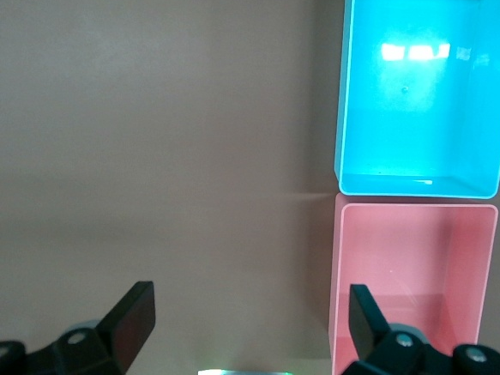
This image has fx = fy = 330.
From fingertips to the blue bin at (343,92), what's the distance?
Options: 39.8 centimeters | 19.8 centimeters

39.8 centimeters

